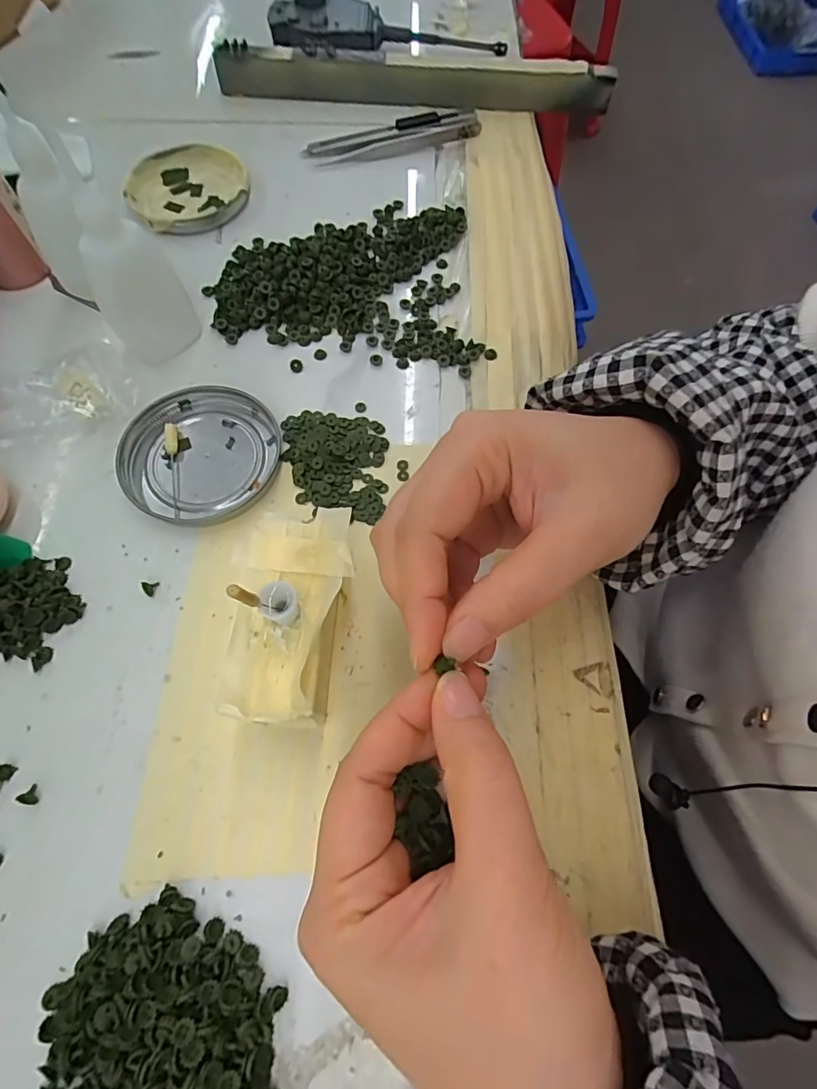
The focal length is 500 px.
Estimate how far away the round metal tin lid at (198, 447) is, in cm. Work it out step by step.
Opposite edges: (115, 456), (281, 456)
Actual span ≈ 8.5 cm
Span in the image = 281 - 115 = 166 px
Distance = focal length * actual span / span in the image = 500 * 8.5 / 166 = 25.6 cm
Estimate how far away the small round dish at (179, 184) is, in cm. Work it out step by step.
Opposite edges: (123, 190), (250, 189)
Actual span ≈ 8.6 cm
Span in the image = sqrt((250 - 123)^2 + (190 - 189)^2) = 127 px
Distance = focal length * actual span / span in the image = 500 * 8.6 / 127 = 33.9 cm
